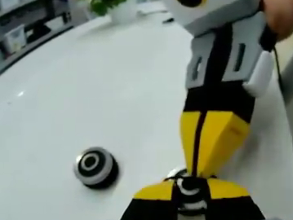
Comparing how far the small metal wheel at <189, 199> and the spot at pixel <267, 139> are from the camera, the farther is the spot at pixel <267, 139>.
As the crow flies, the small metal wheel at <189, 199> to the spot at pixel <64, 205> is 0.125 metres.
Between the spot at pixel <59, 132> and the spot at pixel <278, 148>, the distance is 0.278 metres.
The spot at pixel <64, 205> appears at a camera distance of 0.144 metres.
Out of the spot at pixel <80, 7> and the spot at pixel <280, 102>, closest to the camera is the spot at pixel <280, 102>.
